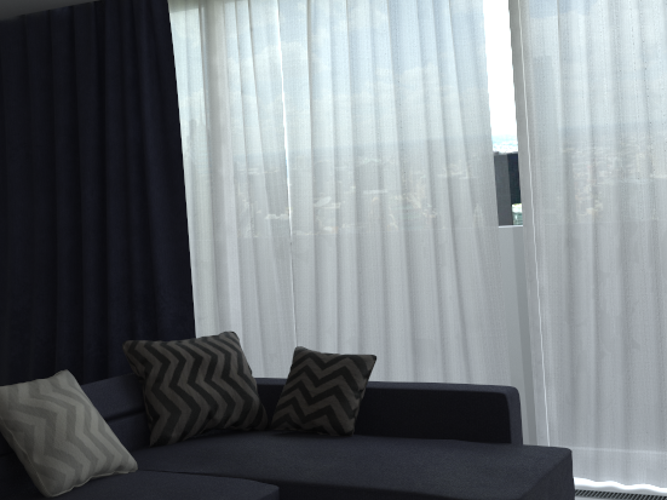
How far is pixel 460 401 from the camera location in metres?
4.54

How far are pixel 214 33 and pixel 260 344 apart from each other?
66.8 inches

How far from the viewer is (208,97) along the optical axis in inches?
225

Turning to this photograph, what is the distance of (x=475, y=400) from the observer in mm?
4508

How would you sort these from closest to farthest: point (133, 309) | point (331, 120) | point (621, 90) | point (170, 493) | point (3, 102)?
point (170, 493), point (621, 90), point (331, 120), point (133, 309), point (3, 102)

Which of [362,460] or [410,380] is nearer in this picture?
[362,460]

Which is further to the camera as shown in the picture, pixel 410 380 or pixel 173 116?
pixel 173 116

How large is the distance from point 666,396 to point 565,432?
48cm

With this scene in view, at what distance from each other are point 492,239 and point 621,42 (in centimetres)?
107

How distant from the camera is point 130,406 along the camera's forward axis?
4604mm

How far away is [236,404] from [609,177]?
1.94 metres

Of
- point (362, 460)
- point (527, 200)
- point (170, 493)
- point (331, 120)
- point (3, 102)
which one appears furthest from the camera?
point (3, 102)

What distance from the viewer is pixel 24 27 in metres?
6.24

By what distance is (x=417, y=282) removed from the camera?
17.3ft

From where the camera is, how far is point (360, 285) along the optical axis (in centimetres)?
539

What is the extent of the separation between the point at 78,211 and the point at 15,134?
24.7 inches

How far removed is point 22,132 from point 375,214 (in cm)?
231

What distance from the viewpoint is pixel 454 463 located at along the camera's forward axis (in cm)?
405

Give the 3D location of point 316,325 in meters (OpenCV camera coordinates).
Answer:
(-0.09, 0.38, 5.49)

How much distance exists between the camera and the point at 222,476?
13.4 feet

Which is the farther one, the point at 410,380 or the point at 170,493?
the point at 410,380

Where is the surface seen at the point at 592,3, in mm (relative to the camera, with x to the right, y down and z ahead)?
(1159, -1109, 4814)

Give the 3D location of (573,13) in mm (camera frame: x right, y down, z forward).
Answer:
(1078, -1065, 4834)
